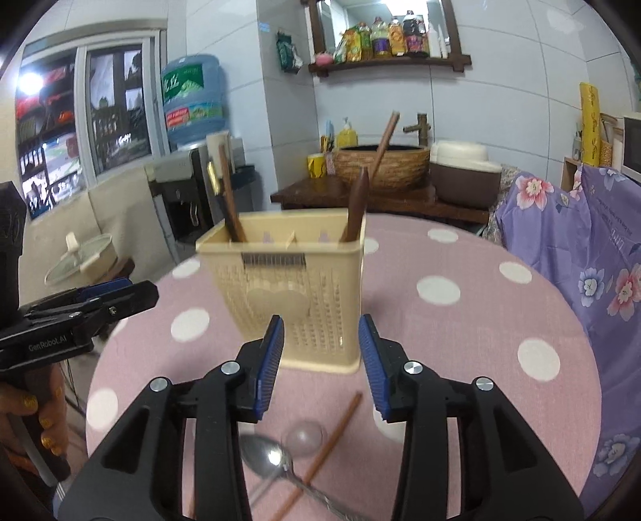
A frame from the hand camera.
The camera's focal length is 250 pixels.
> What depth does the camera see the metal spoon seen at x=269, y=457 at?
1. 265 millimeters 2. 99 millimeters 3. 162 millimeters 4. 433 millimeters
3
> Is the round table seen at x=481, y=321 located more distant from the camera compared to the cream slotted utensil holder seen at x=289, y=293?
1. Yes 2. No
1
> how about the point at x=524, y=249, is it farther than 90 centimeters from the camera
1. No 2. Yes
1
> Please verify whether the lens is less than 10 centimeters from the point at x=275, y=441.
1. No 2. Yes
1
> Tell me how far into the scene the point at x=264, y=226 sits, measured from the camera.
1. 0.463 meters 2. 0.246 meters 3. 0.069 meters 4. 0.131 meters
2
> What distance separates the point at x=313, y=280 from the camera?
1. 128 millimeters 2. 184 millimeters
2
